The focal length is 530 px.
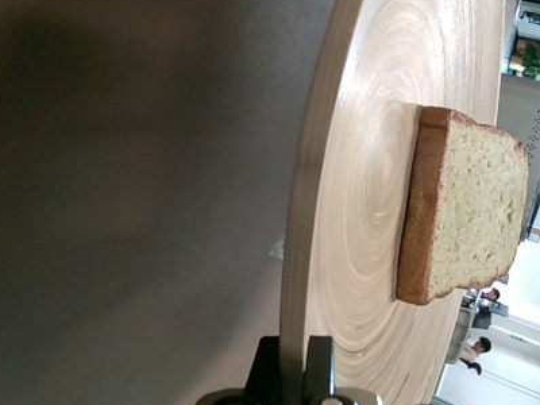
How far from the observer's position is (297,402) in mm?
141

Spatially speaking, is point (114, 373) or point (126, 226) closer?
point (126, 226)

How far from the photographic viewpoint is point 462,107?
30.3 cm

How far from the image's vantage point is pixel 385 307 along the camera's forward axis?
0.857 ft

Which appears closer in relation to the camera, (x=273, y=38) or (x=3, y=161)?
(x=3, y=161)

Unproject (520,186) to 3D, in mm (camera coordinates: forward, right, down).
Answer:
(339, 170, -10)

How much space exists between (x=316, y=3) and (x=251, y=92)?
0.263 ft

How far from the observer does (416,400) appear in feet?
1.026

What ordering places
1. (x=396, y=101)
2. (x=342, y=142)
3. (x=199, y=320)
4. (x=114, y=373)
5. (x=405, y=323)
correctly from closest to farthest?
(x=342, y=142) < (x=396, y=101) < (x=114, y=373) < (x=405, y=323) < (x=199, y=320)

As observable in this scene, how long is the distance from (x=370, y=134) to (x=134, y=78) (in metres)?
0.098

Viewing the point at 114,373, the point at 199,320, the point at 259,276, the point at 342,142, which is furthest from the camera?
the point at 259,276

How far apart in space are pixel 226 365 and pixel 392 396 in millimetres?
129

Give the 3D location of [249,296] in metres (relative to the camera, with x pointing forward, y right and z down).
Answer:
(0.367, -0.013, 0.064)

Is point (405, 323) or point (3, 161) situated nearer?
point (3, 161)

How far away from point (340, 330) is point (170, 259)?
0.094 metres

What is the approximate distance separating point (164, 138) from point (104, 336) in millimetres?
92

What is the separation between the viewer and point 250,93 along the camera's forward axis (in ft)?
0.930

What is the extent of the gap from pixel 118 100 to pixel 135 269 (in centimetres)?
8.3

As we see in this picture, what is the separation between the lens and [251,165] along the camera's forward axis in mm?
311

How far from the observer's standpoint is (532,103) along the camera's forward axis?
2.405ft

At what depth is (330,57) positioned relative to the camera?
0.445 ft

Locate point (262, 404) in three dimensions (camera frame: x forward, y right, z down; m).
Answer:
(0.130, -0.001, 0.048)

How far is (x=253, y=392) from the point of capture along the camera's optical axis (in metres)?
0.133
